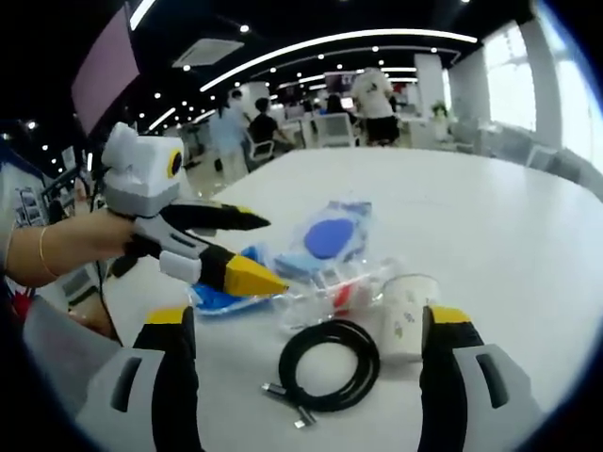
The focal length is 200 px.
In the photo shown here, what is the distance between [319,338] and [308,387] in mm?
60

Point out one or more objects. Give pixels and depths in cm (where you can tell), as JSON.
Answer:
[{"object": "black cable coil", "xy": [325, 367]}, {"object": "cup", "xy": [407, 311], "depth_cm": 14.9}, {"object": "bracelet", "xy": [41, 257]}, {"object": "bottle", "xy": [330, 287], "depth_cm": 20.1}, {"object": "pouch", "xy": [330, 235], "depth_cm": 35.0}, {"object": "table", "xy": [490, 217]}]

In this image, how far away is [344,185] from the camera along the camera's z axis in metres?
0.56

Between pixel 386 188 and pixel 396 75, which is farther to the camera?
pixel 396 75

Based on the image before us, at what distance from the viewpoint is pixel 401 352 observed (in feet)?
0.41

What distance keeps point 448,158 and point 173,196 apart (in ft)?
3.10

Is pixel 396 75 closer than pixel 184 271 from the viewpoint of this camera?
No

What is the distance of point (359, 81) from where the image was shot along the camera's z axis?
1.96 meters

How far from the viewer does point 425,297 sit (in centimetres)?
15.2

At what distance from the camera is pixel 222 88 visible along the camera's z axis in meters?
4.07

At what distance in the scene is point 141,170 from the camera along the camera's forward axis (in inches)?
4.35

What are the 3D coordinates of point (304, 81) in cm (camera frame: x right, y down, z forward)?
(-2.7, -386.8, 451.2)

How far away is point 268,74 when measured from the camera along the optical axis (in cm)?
431.4

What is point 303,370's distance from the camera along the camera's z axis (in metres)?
0.17

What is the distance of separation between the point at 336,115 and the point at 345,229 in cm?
226.1

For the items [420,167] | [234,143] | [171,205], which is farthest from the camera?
[234,143]

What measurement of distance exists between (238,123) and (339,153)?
2.91m

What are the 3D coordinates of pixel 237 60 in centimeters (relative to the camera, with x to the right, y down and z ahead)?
(-147.5, -351.4, 310.4)
